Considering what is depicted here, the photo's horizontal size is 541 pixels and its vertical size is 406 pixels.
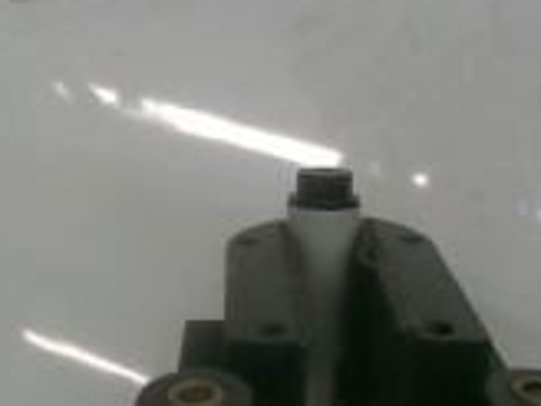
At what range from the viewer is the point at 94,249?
174 mm

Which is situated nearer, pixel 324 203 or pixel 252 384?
pixel 252 384

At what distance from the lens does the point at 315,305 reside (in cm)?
10.2

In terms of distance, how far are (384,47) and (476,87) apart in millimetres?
22

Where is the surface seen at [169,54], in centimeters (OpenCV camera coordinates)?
(-2.4, -3.6, 17.6)

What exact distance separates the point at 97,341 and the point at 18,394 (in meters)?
0.025

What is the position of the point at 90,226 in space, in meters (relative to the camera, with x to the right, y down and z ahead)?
(-0.044, 0.006, 0.175)

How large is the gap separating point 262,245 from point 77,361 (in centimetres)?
9.1

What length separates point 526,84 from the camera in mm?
156

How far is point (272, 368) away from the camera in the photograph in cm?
7.6

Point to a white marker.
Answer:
(318, 341)

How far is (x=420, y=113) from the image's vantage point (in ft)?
0.525

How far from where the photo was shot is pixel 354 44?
166 mm

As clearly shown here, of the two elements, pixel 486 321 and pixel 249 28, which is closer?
pixel 486 321

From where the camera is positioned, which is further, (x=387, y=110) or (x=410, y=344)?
(x=387, y=110)

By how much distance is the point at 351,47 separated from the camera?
16.6 centimetres

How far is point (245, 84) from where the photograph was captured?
0.170 metres
